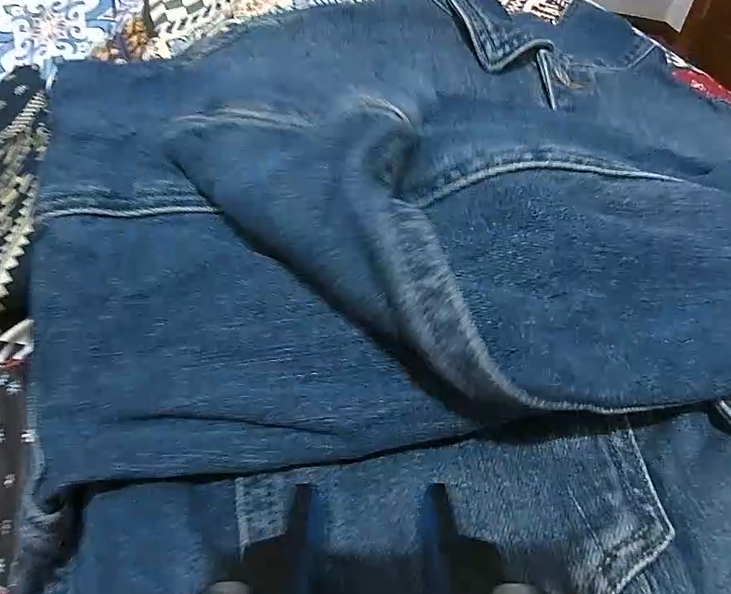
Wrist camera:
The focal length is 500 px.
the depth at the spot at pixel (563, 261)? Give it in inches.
approximately 5.9 in
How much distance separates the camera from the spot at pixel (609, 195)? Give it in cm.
approximately 15.9 cm
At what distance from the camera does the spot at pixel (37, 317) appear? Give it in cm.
approximately 15.0 cm
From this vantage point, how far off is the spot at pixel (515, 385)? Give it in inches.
approximately 5.3 in
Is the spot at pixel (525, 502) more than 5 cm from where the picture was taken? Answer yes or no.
yes
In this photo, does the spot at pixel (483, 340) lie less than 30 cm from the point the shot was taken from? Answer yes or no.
yes
